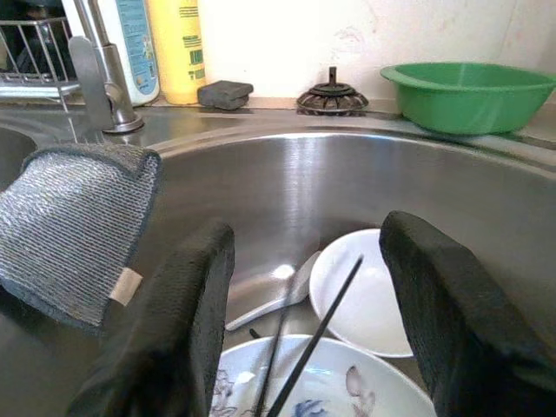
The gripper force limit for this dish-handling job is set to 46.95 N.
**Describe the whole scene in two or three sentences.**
A metal sink holds a few pieces of white crockery, including one with a floral pattern, and a grey cloth hangs at the left. Behind the sink are bottles, a dark sponge-like block, a dark round object with a knob and a green plastic bowl. Two dark gripper fingers reach in from the bottom of the view.

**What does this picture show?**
It shows a gripper's view into a metal kitchen sink with dishes in it and household items along the back edge.

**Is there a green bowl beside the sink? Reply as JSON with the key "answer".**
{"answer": "yes"}

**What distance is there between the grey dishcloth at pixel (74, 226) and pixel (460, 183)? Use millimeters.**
roughly 301 mm

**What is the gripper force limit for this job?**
46.95 N

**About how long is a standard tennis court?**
About 23.8 metres (78 feet)

